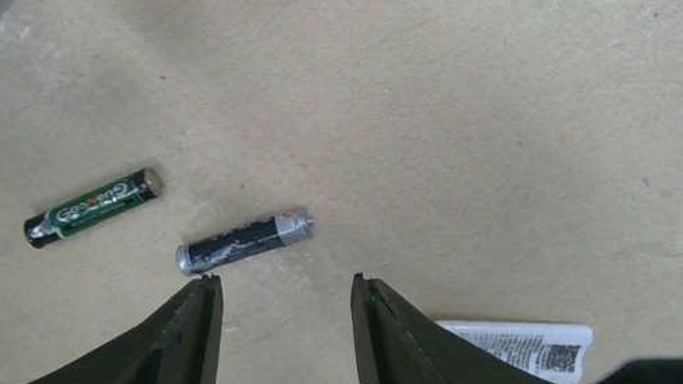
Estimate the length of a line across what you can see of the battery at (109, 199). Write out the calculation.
Real size: about 4.4 cm
Edge pixels: (26, 237), (157, 179)
Size in the image = sqrt((157 - 26)^2 + (237 - 179)^2) = 143 px
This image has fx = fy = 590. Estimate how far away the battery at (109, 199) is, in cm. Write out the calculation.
Distance = focal length * real size / size in the image = 590 * 4.4 / 143 = 18.2 cm
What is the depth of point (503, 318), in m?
0.194
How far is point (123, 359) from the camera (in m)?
0.087
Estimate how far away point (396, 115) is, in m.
0.174
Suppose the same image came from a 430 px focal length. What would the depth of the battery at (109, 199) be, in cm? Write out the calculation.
Distance = focal length * real size / size in the image = 430 * 4.4 / 143 = 13.2 cm
